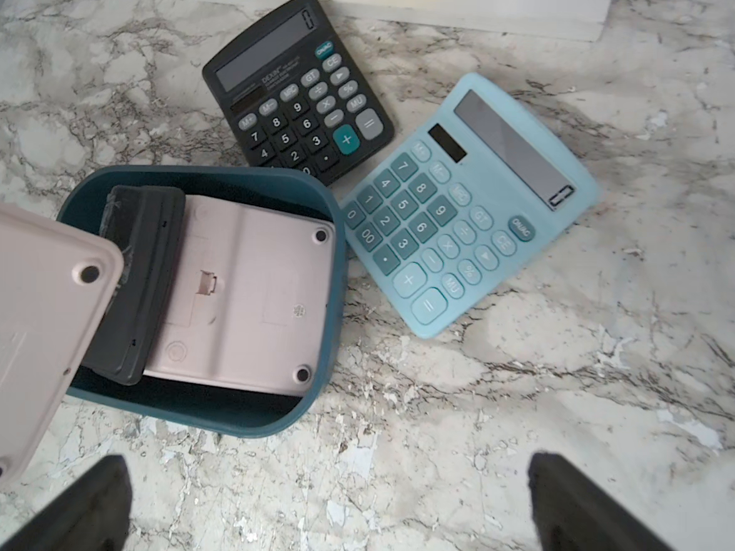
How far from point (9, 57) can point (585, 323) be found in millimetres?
677

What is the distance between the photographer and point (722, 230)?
292 millimetres

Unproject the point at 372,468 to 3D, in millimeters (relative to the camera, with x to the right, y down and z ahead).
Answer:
(1, 121, 298)

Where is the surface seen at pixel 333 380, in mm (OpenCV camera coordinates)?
(-27, 71, 315)

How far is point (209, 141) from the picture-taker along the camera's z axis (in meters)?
0.379

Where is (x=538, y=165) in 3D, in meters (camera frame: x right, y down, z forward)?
(0.109, -0.068, 0.285)

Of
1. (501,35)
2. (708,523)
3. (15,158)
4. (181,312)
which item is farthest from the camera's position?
(15,158)

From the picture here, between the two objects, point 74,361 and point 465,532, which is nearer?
point 74,361

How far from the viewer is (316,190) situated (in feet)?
0.907

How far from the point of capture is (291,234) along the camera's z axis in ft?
0.895

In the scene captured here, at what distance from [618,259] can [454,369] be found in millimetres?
127

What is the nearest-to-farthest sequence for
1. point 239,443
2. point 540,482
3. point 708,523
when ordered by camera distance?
point 540,482 < point 708,523 < point 239,443

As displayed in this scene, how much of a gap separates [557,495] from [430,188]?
0.767ft

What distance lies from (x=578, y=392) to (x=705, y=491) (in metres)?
0.075

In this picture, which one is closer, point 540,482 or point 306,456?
point 540,482

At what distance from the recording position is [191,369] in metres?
0.228

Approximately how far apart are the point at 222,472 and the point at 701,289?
13.48 inches

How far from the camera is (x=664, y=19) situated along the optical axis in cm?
32.5

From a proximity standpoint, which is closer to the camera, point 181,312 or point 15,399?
point 15,399

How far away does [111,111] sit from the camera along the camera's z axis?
0.411m

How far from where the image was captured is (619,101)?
32.0cm

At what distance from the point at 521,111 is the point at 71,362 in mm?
291

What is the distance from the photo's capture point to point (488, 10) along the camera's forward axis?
33.8 cm
